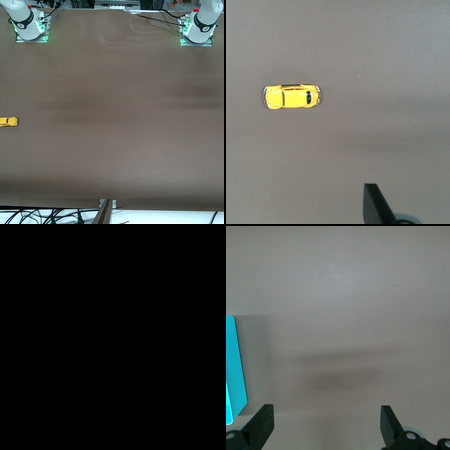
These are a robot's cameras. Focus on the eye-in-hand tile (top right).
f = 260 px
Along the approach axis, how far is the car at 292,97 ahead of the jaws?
0.338 m.
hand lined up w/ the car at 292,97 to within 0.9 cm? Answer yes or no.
No.
